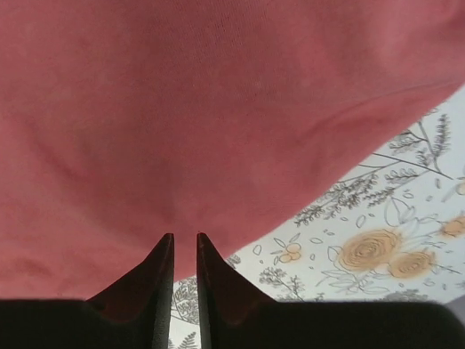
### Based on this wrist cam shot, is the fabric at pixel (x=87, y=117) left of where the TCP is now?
yes

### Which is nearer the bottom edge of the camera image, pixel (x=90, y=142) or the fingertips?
The fingertips are closer to the bottom edge than pixel (x=90, y=142).

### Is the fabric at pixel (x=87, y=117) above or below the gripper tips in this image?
The fabric at pixel (x=87, y=117) appears above the gripper tips in the image.

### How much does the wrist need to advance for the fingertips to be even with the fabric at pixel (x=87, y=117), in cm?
3.3 cm or so.

